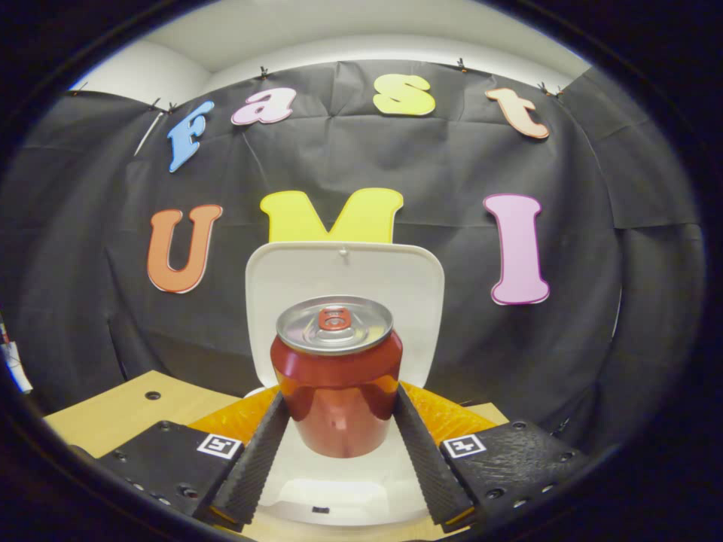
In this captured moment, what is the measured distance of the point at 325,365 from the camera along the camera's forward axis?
0.294ft

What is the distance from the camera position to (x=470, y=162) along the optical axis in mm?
532

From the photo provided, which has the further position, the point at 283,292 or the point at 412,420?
the point at 283,292

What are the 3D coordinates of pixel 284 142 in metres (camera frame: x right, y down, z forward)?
(-0.212, -0.420, 0.573)

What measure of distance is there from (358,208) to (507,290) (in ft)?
1.361

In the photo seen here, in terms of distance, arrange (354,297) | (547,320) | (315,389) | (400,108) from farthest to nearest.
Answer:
(400,108) → (547,320) → (354,297) → (315,389)

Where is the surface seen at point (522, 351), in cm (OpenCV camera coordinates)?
(43.2, 23.5, 50.0)

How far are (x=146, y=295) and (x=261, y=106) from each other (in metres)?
0.832

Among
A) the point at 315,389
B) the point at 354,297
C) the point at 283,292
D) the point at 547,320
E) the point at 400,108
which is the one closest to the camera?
the point at 315,389

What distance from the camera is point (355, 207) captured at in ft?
1.809

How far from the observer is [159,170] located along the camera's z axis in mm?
594

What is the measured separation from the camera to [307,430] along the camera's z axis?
0.106m

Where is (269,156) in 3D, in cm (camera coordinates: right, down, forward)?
(-25.3, -37.2, 57.4)

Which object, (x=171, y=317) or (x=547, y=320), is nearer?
(x=547, y=320)

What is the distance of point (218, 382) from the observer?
0.555 metres

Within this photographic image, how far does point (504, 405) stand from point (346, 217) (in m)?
0.749

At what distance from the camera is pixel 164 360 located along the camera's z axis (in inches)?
22.07

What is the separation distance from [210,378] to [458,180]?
3.085ft

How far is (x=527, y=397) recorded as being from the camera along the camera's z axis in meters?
0.488

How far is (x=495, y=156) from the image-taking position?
1.686ft

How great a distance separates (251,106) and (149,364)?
113.9 centimetres

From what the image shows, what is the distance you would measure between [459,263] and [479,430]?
0.492m
